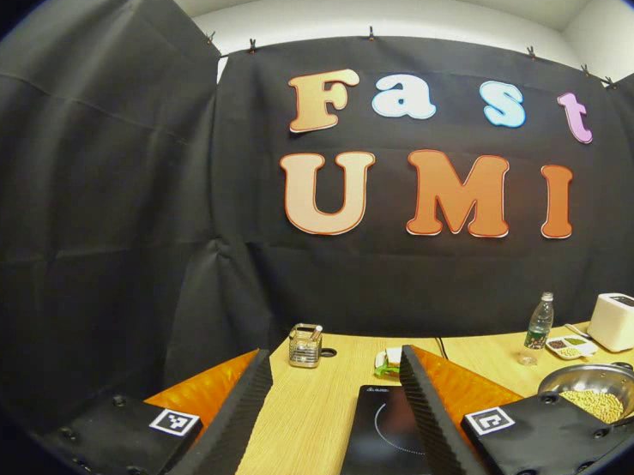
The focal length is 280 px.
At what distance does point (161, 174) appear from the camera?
2.600 feet

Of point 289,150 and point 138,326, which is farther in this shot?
point 289,150

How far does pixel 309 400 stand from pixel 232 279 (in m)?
0.70

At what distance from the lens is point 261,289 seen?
1.08m

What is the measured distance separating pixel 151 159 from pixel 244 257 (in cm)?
55.4

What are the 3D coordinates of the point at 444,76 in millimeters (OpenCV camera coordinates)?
(561, -816, 929)

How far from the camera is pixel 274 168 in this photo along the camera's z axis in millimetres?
1063

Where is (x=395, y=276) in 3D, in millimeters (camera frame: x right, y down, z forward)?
(265, 153, 902)

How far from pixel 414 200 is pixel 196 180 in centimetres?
82.6

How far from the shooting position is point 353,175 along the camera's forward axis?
3.215ft

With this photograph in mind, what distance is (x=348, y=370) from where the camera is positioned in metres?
0.58

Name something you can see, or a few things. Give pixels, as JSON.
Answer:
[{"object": "cooktop", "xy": [383, 446]}, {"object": "pot", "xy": [596, 382]}]

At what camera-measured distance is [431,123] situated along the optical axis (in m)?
0.93

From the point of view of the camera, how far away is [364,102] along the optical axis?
3.282 ft

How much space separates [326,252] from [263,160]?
502 mm

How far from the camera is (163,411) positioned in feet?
0.22

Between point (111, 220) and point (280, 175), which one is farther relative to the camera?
point (280, 175)

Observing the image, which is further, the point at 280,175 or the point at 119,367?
the point at 280,175
